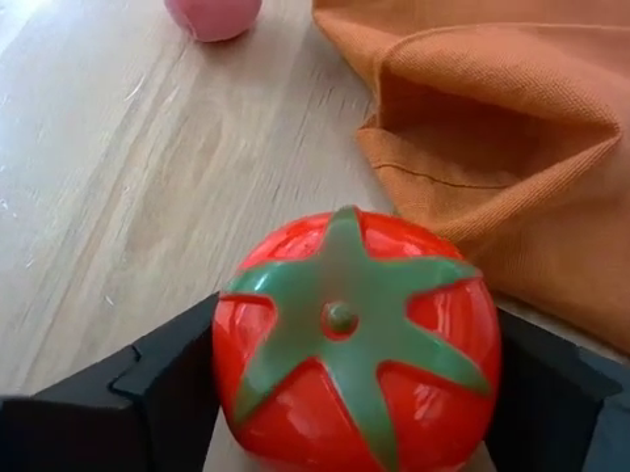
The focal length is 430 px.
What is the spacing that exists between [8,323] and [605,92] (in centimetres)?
15.6

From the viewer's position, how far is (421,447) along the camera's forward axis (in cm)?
6.5

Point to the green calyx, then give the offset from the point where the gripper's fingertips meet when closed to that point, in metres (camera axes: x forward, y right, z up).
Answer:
[339,315], offset (-0.038, -0.005, 0.007)

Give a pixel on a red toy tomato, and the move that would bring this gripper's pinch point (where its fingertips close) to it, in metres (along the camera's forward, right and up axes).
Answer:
(355, 344), offset (-0.039, -0.002, 0.002)

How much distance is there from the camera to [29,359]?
0.337 ft

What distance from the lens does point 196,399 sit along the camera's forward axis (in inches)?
3.08

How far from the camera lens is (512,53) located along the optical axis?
0.341 ft

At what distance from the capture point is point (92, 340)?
10.6 cm

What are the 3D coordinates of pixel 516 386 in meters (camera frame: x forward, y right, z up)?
(0.077, 0.037, -0.027)

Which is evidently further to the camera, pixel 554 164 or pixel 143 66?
pixel 143 66

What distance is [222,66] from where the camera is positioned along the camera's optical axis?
143 mm

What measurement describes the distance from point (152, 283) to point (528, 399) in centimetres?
9.1

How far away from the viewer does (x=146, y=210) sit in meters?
0.121

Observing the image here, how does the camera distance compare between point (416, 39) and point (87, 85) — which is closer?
point (416, 39)

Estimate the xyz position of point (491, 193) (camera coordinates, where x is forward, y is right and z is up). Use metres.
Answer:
(0.120, 0.050, 0.012)

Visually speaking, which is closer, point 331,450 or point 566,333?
point 331,450

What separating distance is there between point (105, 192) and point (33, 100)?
0.042 m

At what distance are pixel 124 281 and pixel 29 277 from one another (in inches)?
0.97

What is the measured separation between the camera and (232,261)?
4.62 inches
